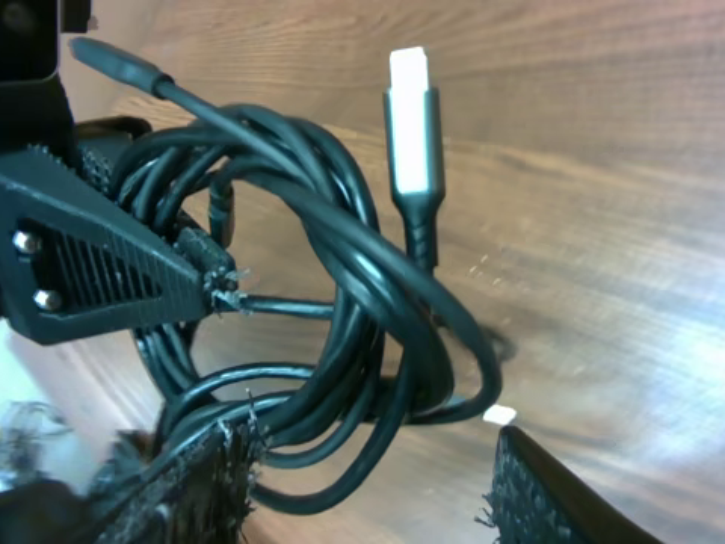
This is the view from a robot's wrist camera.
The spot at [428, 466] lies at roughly 32.7 cm from the camera.
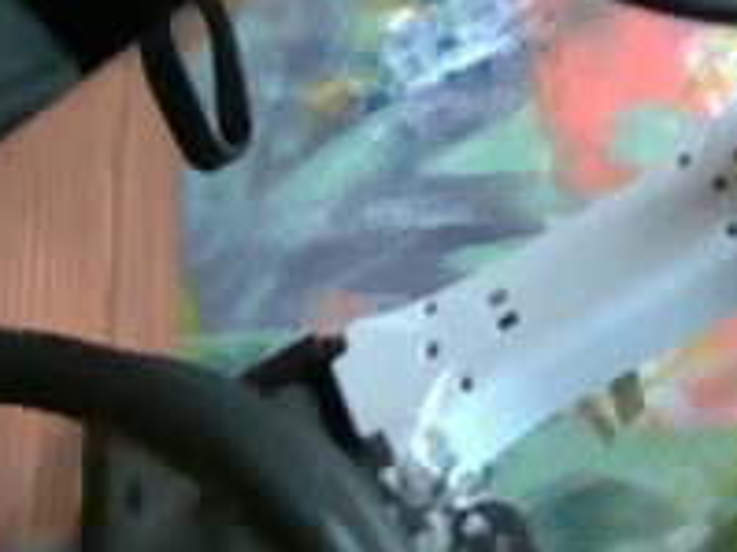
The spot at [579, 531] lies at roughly 151.2 cm from the camera.
